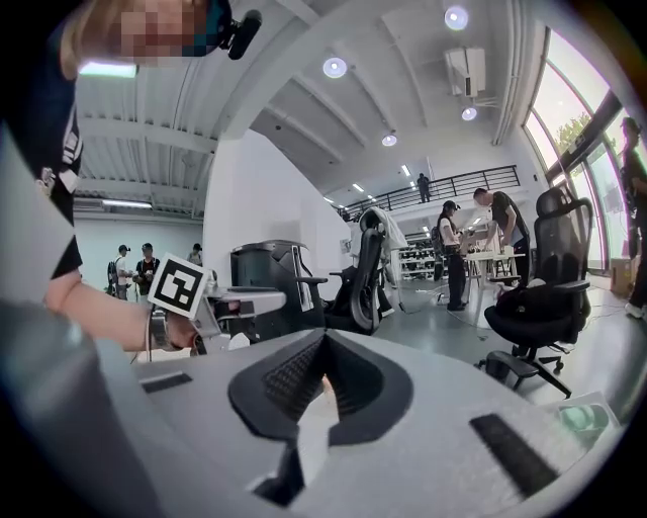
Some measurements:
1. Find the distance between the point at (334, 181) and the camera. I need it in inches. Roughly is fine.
276 in
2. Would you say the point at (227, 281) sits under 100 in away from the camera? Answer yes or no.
Yes
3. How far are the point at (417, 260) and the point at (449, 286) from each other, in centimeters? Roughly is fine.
374 cm
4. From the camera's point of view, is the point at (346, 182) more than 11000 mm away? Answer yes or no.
No
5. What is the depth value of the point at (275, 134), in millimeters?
4512 mm
